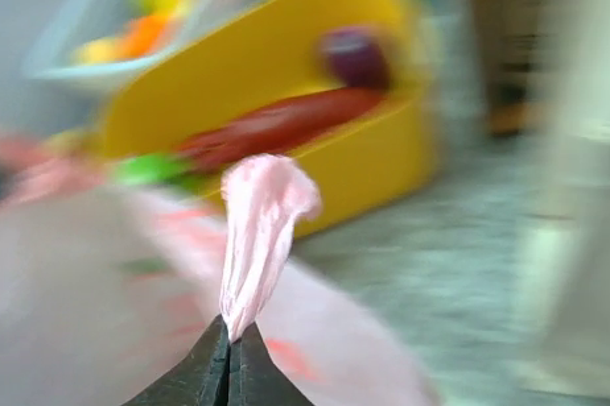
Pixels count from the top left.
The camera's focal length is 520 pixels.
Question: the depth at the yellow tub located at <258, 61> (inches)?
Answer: 21.1 inches

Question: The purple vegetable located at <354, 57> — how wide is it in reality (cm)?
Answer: 4.8 centimetres

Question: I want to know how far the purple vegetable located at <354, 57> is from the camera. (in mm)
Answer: 480 millimetres

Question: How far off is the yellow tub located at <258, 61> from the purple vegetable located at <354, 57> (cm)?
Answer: 10.7 centimetres

